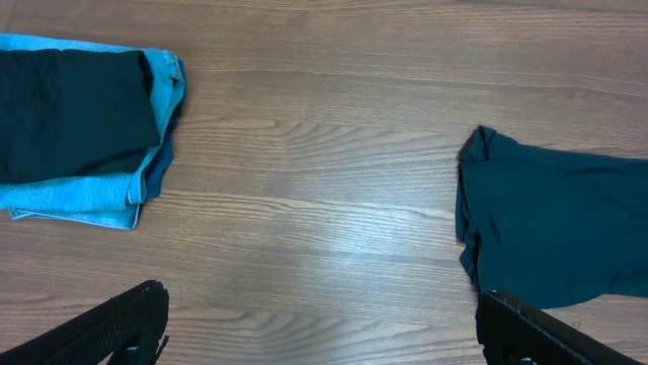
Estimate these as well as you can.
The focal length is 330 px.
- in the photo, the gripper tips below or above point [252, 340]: above
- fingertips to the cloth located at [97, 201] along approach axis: 30 cm
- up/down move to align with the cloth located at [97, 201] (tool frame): 13 cm down
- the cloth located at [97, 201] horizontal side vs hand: left
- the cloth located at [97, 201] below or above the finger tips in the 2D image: above
